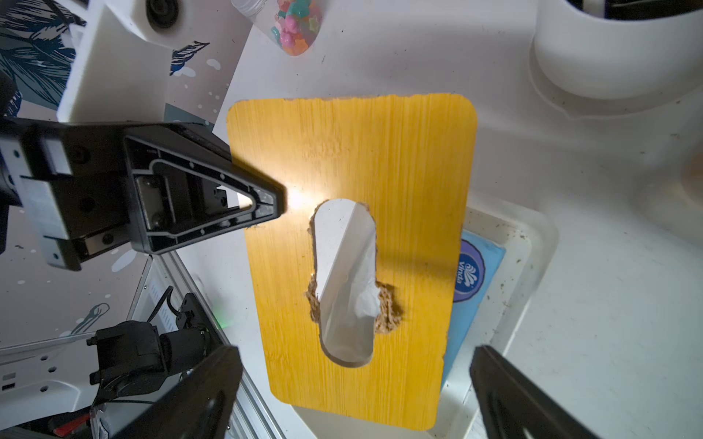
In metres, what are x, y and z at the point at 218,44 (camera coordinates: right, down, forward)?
(-0.281, -0.337, 0.517)

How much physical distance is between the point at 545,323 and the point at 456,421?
116mm

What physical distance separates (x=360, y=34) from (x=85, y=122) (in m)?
0.326

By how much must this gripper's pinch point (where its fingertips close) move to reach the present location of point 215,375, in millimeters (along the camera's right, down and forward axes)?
(-46, -2, -14)

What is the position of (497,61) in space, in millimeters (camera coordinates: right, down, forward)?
(144, -144, 246)

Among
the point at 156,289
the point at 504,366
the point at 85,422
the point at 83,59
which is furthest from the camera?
the point at 156,289

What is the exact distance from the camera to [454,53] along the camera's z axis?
10.58 inches

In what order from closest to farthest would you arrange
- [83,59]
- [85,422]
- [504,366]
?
[504,366] → [83,59] → [85,422]

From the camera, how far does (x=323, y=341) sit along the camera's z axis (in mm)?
163

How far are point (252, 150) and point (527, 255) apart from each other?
0.231 metres

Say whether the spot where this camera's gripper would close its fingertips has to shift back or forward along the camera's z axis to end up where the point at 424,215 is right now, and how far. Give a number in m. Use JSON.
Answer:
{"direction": "forward", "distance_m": 0.027}

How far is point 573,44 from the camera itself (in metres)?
0.148

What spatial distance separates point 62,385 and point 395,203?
0.418m

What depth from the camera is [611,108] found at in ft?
0.646

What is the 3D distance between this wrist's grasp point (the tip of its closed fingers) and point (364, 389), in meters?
0.087

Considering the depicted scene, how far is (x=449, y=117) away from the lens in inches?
4.24

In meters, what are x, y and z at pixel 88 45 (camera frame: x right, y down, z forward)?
(-0.116, -0.070, 0.108)

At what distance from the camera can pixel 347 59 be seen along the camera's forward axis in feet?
1.140

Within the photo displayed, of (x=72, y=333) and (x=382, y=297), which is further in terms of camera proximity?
(x=72, y=333)

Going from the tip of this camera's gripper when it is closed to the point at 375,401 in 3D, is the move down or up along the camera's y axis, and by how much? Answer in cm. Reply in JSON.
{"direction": "down", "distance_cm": 6.3}

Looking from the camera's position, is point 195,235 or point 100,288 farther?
point 100,288

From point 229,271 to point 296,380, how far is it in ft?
1.051

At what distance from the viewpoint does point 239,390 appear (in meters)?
0.391

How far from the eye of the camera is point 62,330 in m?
0.562

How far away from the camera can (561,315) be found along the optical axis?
199mm

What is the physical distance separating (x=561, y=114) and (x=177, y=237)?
30.2cm

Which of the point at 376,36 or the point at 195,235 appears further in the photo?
the point at 376,36
